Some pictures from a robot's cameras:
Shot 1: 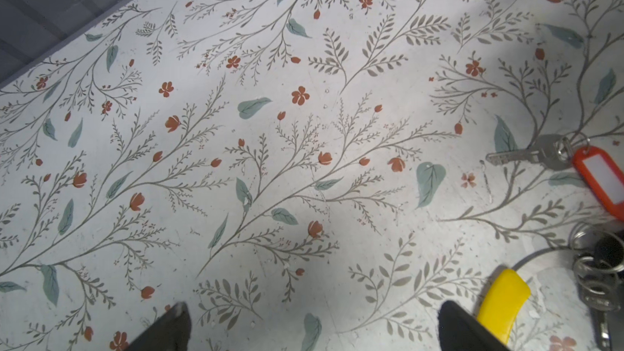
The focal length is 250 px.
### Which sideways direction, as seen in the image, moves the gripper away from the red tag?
left

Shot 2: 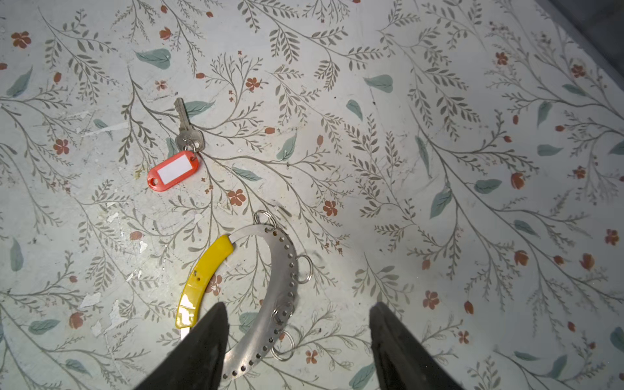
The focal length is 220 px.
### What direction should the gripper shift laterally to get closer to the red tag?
left

